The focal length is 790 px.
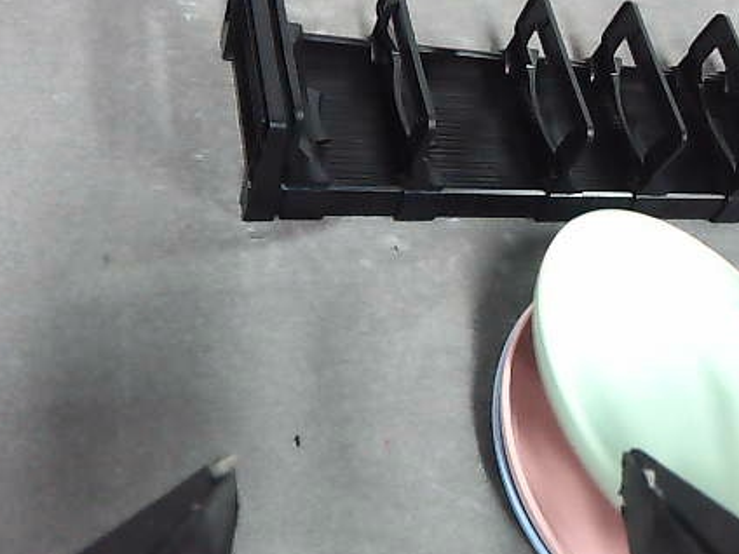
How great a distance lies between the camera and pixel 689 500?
9.9cm

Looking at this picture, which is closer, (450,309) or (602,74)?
(450,309)

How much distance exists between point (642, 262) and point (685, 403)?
0.076 m

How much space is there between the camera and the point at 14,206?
38.1cm

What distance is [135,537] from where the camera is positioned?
9.8 cm

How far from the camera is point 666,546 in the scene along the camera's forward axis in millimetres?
98

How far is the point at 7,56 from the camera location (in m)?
0.418

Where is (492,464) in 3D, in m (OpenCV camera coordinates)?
(0.061, 0.093, 0.387)

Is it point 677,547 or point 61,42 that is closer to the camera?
point 677,547

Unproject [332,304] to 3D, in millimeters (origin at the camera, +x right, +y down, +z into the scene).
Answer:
(-19, 14, 404)

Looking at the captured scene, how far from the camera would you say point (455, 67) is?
1.618ft

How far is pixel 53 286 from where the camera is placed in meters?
0.368

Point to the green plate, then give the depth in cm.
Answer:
[671, 359], 39.7 cm

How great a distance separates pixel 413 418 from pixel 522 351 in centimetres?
6.8

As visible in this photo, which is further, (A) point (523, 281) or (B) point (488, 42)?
(B) point (488, 42)

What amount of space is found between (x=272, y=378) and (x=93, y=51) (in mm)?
203

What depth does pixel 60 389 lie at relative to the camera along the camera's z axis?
349 mm

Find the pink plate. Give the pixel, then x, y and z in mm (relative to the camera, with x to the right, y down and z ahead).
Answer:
(549, 471), at (89, 96, 383)

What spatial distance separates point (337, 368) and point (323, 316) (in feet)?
0.093
